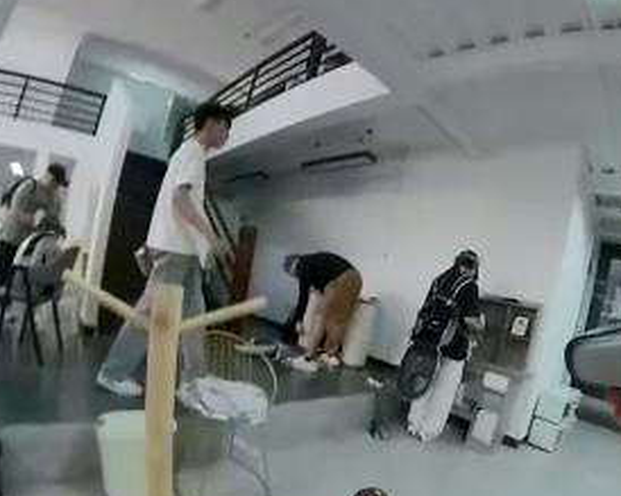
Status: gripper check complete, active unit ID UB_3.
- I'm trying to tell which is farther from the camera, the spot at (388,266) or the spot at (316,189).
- the spot at (316,189)
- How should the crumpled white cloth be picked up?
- Pinch a fold and lift
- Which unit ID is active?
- The active unit ID is UB_3.
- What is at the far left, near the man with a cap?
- A chair
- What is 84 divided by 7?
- 12
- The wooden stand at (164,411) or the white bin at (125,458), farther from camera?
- the white bin
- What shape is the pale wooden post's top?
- It branches out into a Y shape.
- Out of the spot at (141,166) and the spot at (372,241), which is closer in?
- the spot at (372,241)
